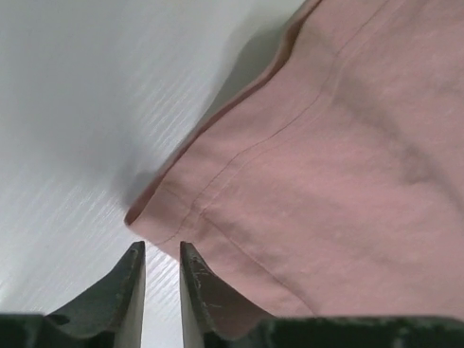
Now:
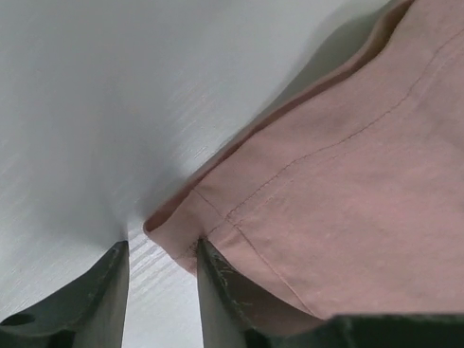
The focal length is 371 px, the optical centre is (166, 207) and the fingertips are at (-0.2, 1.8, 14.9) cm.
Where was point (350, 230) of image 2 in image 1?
[304, 208]
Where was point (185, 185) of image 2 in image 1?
[152, 181]
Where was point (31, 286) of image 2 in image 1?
[46, 284]
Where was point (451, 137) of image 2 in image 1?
[371, 122]
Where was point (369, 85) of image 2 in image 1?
[285, 89]
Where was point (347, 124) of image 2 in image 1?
[273, 122]
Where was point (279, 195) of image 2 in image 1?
[232, 184]
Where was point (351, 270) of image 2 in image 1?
[312, 243]
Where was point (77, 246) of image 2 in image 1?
[79, 242]
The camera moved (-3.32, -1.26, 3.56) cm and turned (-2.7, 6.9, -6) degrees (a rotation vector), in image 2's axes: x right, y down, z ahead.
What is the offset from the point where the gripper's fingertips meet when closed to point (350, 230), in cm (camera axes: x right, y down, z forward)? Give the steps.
Match in image 1: (304, 208)
Lens distortion: small
Without the rotation = (304, 208) rotated by (2.7, -6.9, 6) degrees = (255, 202)
Parallax in x = 255 − 350 = -95 px
Pixels from centre = 255 − 166 = 89 px
Depth = (focal length × move right − pixels from centre × move ahead) / parallax = (371 × (-3.32) − 89 × 3.56) / (-95) = (-1231.72 − 316.84) / (-95) = -1548.56 / (-95) = 16.3 cm
Right of the camera = (x − centre x) × depth / focal length = (350 − 166) × 16.3 / 371 = 8.1 cm
Down from the camera = (y − centre y) × depth / focal length = (230 − 207) × 16.3 / 371 = 1.0 cm
Offset = (right, down, depth) − fingertips = (8.1, 1.0, 16.3) − (-0.2, 1.8, 14.9) = (8.3, -0.8, 1.4) cm
Would closing now pinch that exact spot? no
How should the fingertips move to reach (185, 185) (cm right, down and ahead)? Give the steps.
Match in image 1: (152, 181)
Lens distortion: small
Without the rotation = (152, 181) rotated by (2.7, -6.9, 6) degrees = (111, 159)
Parallax in x = 111 − 185 = -74 px
Pixels from centre = 111 − 166 = -55 px
Depth = (focal length × move right − pixels from centre × move ahead) / parallax = (371 × (-3.32) − (-55) × 3.56) / (-74) = (-1231.72 − (-195.8)) / (-74) = -1035.92 / (-74) = 14.0 cm
Right of the camera = (x − centre x) × depth / focal length = (185 − 166) × 14.0 / 371 = 0.7 cm
Down from the camera = (y − centre y) × depth / focal length = (185 − 207) × 14.0 / 371 = -0.8 cm
Offset = (right, down, depth) − fingertips = (0.7, -0.8, 14.0) − (-0.2, 1.8, 14.9) = (0.9, -2.6, -0.9) cm
Would closing now pinch that exact spot? no
